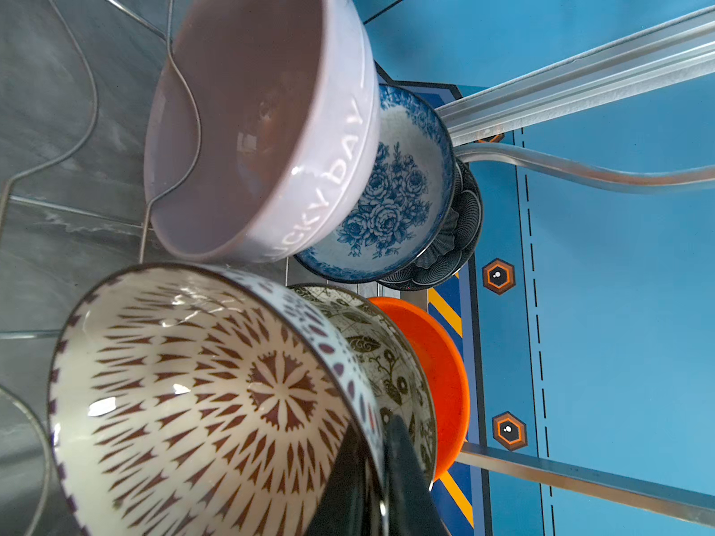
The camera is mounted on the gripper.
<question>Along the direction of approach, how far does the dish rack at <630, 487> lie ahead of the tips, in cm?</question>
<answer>The dish rack at <630, 487> is 6.0 centimetres ahead.</answer>
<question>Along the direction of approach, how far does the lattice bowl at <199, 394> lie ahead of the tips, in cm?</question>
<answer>The lattice bowl at <199, 394> is 2.9 centimetres ahead.</answer>
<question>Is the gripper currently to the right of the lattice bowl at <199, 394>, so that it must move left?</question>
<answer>Yes.</answer>
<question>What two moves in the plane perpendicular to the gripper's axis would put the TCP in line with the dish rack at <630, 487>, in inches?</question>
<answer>It's 6.8 inches to the right and 5.3 inches down in the gripper's frame.</answer>
